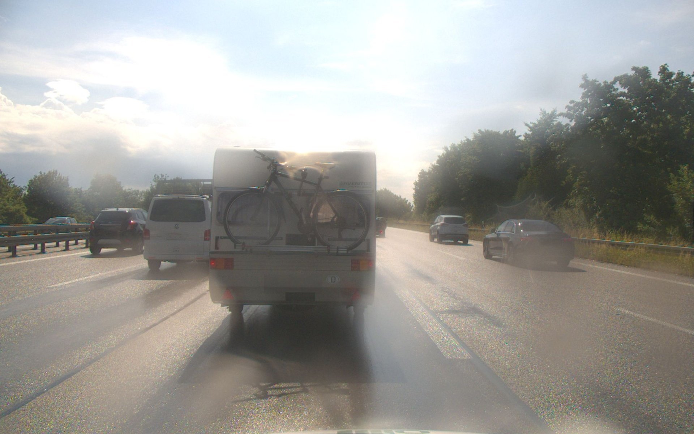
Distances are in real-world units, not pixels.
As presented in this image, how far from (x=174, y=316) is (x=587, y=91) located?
28.8 m

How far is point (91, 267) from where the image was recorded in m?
16.6

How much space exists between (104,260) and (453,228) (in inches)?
804

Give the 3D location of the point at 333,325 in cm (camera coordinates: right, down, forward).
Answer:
(-26, 141, 768)

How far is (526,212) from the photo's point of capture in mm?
43523

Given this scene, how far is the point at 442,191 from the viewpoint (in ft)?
223

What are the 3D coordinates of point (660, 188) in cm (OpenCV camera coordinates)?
(1455, -111, 2757)

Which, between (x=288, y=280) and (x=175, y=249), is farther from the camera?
(x=175, y=249)

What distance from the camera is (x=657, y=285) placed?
549 inches

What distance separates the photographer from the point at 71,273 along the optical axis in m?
14.6

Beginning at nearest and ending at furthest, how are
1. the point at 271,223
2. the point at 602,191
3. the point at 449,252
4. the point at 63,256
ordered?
the point at 271,223 < the point at 63,256 < the point at 449,252 < the point at 602,191

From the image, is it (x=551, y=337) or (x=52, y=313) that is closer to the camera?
(x=551, y=337)

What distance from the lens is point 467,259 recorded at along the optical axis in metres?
21.1

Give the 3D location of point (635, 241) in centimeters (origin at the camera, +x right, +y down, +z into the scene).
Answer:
(1070, 101, 2211)

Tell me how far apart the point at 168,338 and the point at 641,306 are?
802cm

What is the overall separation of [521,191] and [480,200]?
15172mm

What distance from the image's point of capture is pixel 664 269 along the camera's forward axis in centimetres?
1809

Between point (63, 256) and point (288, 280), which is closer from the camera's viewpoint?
point (288, 280)

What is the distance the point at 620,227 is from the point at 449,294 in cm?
1900

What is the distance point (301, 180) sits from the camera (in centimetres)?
720

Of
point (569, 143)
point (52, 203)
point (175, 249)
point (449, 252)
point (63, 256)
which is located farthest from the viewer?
point (52, 203)

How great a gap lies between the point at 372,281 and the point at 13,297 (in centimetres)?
722

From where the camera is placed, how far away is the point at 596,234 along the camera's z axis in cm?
2508
